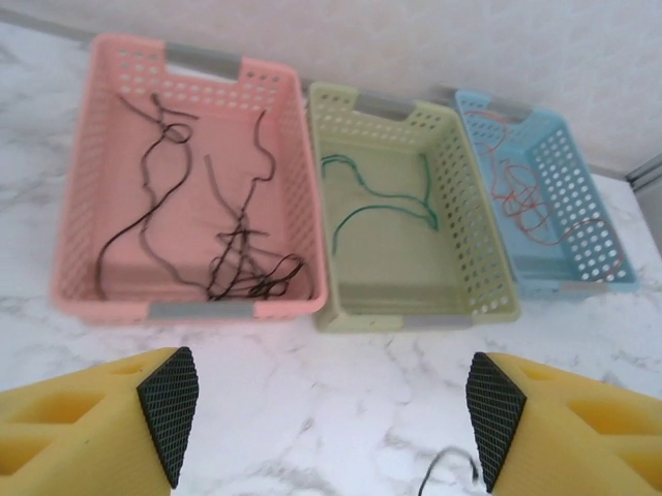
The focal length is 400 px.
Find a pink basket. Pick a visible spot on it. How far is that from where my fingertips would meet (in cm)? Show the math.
Where the fingertips would meet: at (333, 373), depth ≈ 9.5 cm
Pink basket: at (107, 198), depth ≈ 40.3 cm
Ahead = object depth − fingertip depth = 40.3 − 9.5 = 30.8 cm
Right of the fingertips ≈ -22.5 cm
Down from the fingertips ≈ -7.8 cm
Total distance = √(ahead² + right² + down²) = √(30.8² + (-22.5)² + (-7.8)²) = 38.9 cm
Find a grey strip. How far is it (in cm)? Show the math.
Pixel: (167, 310)
Opposite edges: (149, 311), (252, 311)
Span in pixels = 252 − 149 = 103 px
Physical span ≈ 7.7 cm
Depth = focal length × physical span / span in pixels = 400 × 7.7 / 103 = 29.9 cm
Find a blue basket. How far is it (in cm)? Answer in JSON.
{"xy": [577, 260], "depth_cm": 58.2}
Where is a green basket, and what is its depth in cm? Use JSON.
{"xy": [400, 273], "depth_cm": 49.0}
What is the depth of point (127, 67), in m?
0.43
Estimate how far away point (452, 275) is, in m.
0.51
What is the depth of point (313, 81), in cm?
58.7
